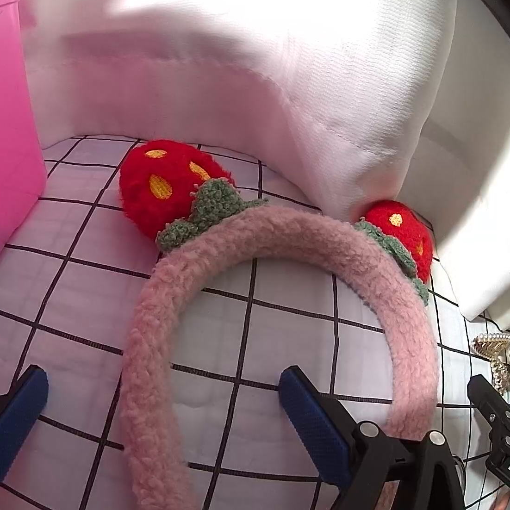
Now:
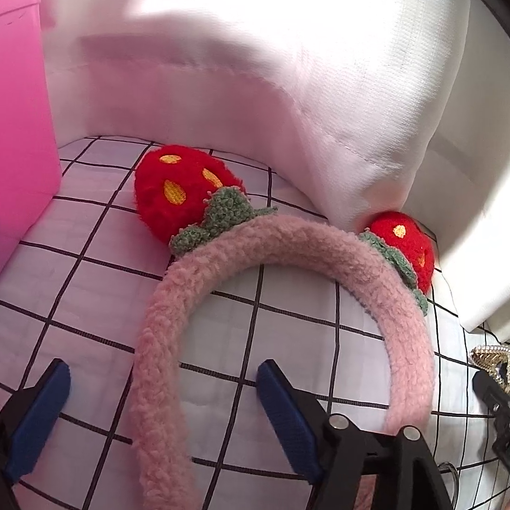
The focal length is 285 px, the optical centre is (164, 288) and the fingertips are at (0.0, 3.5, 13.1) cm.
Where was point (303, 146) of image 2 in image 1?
[293, 136]
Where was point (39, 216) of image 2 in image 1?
[25, 218]
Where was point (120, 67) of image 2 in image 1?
[104, 64]
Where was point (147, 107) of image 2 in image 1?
[134, 103]
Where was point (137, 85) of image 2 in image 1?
[122, 81]
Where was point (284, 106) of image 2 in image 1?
[273, 96]
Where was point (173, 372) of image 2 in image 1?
[163, 374]
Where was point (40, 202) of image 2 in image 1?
[25, 203]
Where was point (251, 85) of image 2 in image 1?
[239, 77]
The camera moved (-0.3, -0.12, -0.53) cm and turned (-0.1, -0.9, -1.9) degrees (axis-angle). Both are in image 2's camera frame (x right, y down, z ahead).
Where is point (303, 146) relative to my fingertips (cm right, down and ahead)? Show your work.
Match in image 1: (293, 136)
Lens distortion: too large to triangulate
Estimated depth: about 13.6 cm
Right of the camera: about 8.1 cm
Down from the camera: about -8.2 cm
Offset = (right, down, depth) - fingertips = (8.1, -8.2, 13.6) - (0.0, 3.5, 13.1) = (8.1, -11.7, 0.5) cm
Between the fingers? no
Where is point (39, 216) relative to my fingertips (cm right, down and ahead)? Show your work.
Match in image 1: (25, 218)
Lens distortion: too large to triangulate
Estimated depth: about 16.3 cm
Right of the camera: about -7.9 cm
Down from the camera: about -4.5 cm
Offset = (right, down, depth) - fingertips = (-7.9, -4.5, 16.3) - (0.0, 3.5, 13.1) = (-7.9, -8.0, 3.2) cm
Between the fingers? no
